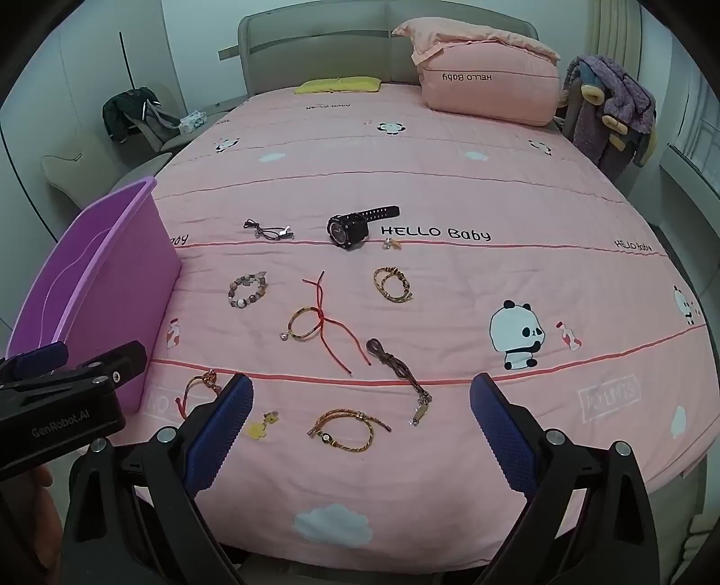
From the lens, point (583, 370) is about 28.8 cm away.
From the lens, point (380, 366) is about 31.5 cm away.
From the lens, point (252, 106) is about 112.8 cm away.
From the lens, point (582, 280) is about 38.7 cm away.
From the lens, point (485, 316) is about 35.7 cm away.
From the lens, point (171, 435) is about 6.2 cm away.
